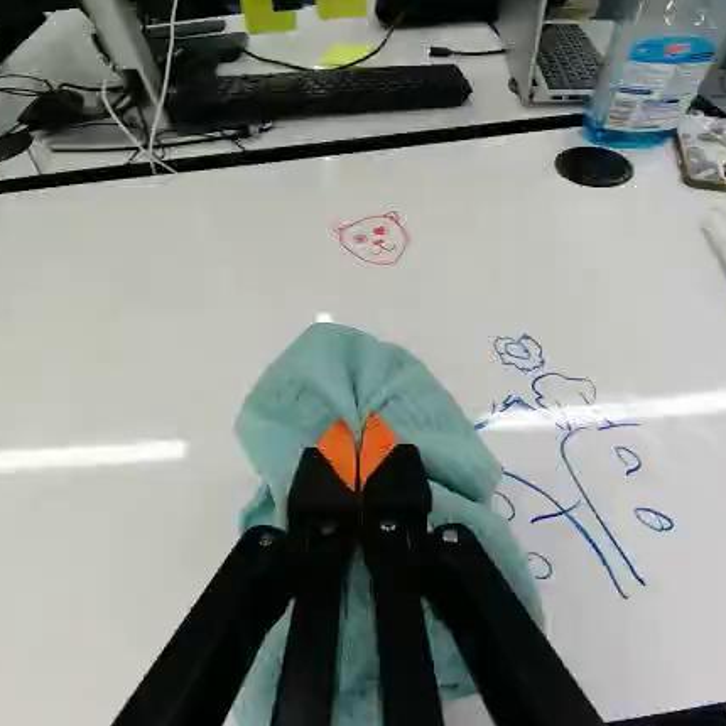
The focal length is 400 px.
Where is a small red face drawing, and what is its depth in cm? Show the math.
Position in the image: (373, 237)
Edge pixels: (343, 247), (408, 234)
Apparent size = sqrt((408 - 343)^2 + (247 - 234)^2) = 66 px
Physical size ≈ 7.4 cm
Distance = focal length * physical size / apparent size = 400 * 7.4 / 66 = 44.8 cm
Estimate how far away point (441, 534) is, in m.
0.13
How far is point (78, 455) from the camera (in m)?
0.31
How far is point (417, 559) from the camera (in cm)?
11.9
